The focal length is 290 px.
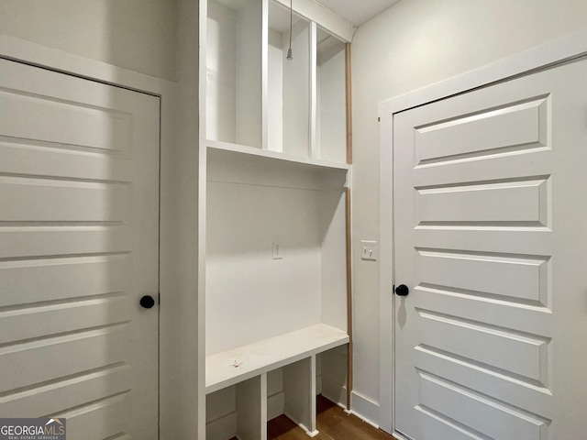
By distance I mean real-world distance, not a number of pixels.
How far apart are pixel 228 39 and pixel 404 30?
1.07 metres

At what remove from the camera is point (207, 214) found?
66.6 inches

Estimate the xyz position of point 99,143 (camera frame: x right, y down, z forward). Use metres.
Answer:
(-0.94, -0.37, 1.41)

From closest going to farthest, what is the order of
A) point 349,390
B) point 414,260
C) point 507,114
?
point 507,114 → point 414,260 → point 349,390

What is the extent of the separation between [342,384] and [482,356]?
3.37 ft

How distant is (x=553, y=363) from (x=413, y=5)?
1957 millimetres

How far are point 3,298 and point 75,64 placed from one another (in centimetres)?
106

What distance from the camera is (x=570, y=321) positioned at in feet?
3.90

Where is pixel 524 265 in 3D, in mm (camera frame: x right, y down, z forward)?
(1030, 203, 1297)

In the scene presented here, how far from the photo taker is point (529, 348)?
1.28 meters

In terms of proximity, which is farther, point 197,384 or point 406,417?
point 406,417

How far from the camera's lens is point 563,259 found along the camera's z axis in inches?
47.2

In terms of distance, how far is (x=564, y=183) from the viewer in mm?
1195

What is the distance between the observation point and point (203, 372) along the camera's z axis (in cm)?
137

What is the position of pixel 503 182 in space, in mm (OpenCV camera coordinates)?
(982, -174, 1361)

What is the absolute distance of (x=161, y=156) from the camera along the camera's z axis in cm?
158

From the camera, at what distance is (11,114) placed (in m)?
1.21

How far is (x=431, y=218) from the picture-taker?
1604 millimetres

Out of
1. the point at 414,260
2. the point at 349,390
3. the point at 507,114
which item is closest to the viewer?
the point at 507,114

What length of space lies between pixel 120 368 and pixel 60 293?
1.58 feet

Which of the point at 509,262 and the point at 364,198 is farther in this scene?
the point at 364,198

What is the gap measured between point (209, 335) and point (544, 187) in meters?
1.82

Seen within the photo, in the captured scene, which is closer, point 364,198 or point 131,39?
point 131,39
